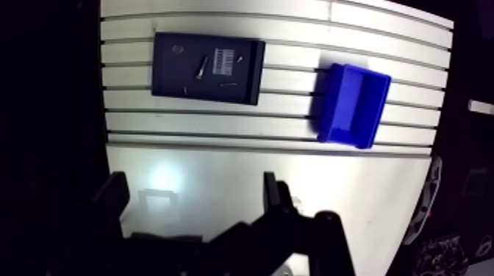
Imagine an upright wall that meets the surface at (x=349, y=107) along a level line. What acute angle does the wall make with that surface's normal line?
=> Roughly 1 deg
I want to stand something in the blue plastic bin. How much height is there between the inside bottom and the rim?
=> Roughly 7.2 centimetres
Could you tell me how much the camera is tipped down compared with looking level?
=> Roughly 71 deg
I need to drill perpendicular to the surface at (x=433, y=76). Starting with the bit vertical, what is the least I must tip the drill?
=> Roughly 0 deg
